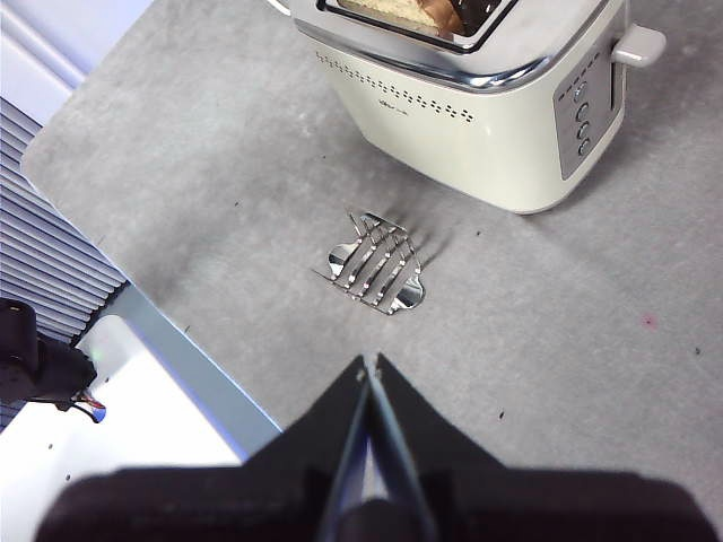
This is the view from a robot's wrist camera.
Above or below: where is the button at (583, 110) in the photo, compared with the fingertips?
above

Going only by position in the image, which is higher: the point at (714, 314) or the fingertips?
the point at (714, 314)

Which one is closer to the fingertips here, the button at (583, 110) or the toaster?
toaster

